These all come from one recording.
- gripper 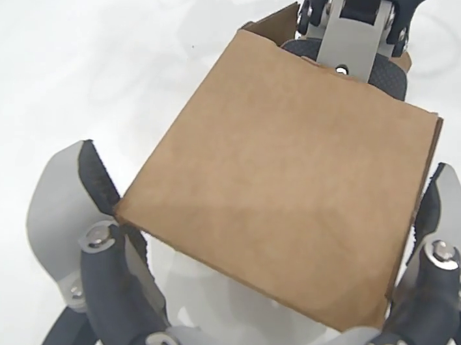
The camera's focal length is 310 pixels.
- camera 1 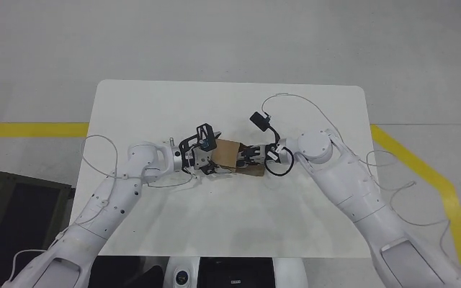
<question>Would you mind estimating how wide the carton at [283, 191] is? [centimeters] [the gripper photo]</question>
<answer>approx. 8.0 centimetres</answer>
